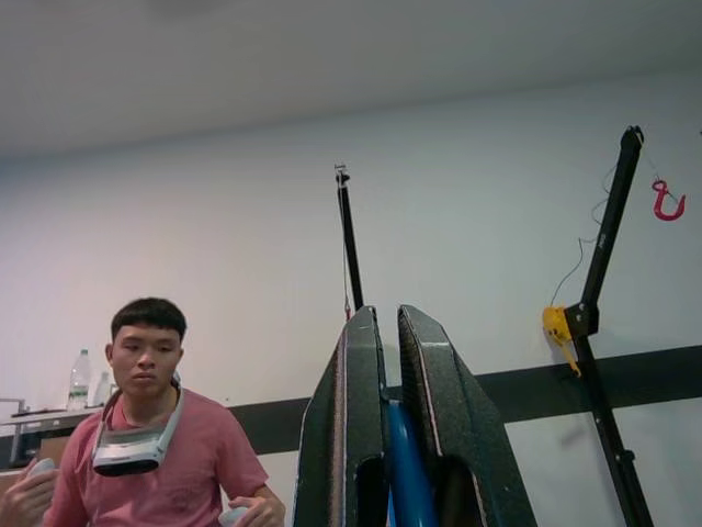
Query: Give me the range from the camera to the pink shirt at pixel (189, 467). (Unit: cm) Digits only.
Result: 107.1
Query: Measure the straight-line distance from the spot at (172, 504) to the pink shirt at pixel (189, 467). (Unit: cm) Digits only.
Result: 8.4
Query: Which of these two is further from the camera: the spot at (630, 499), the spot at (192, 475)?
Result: spot at (630, 499)
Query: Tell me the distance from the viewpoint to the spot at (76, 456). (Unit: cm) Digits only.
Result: 113.3
